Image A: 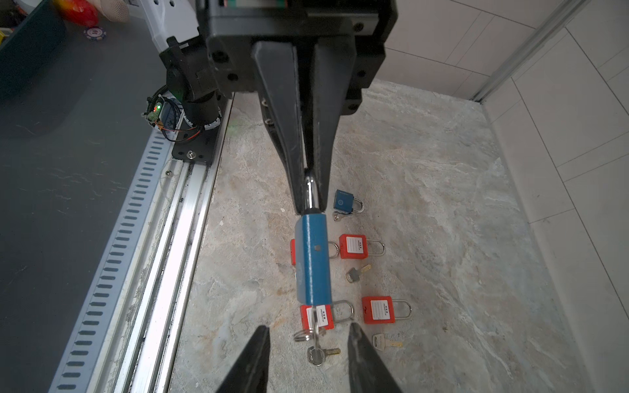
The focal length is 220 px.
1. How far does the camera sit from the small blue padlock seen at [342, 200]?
Roughly 17.1 inches from the viewpoint.
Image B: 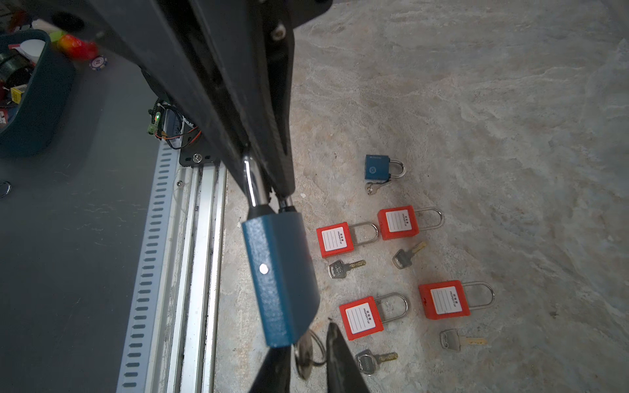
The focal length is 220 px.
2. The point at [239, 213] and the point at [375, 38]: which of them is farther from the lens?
The farther one is the point at [375, 38].
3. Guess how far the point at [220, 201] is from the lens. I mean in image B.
14.4 inches.
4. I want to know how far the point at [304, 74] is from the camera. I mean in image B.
It's 16.9 inches away.
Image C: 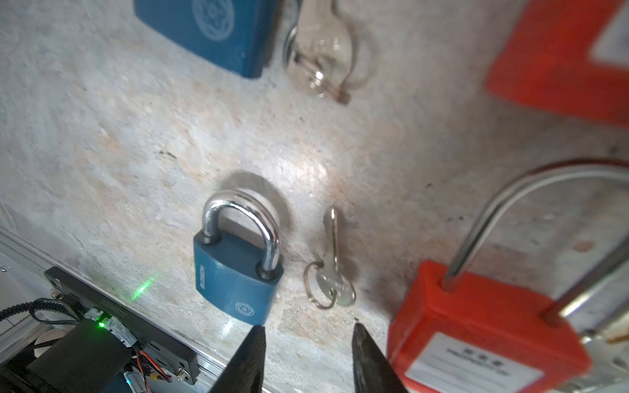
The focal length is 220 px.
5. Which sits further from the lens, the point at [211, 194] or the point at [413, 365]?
The point at [211, 194] is the more distant one.
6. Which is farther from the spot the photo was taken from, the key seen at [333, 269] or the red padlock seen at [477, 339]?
The key, it's more distant.
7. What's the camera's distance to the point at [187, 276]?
Roughly 6.0 inches from the viewpoint.
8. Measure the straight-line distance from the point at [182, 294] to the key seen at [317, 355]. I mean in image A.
I get 8.8 inches.
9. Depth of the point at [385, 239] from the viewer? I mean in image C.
I'd estimate 3.2 inches.
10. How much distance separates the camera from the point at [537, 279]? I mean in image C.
It's 2.6 inches away.
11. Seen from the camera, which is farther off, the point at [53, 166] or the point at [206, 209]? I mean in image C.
The more distant is the point at [53, 166].
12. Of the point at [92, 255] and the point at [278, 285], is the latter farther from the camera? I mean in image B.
No
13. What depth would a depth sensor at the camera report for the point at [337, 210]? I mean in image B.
Roughly 13.4 inches.
